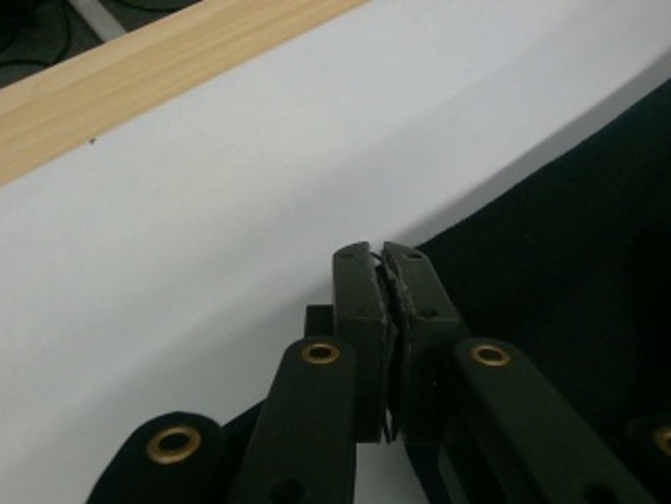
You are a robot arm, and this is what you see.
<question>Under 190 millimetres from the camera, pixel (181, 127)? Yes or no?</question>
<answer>No</answer>
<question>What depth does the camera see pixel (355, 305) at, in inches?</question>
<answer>3.3 inches</answer>
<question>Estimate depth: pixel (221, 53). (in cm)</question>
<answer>30.3 centimetres</answer>
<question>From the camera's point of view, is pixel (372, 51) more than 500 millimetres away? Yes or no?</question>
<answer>No</answer>
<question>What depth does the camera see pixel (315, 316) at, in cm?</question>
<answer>9.4 centimetres</answer>
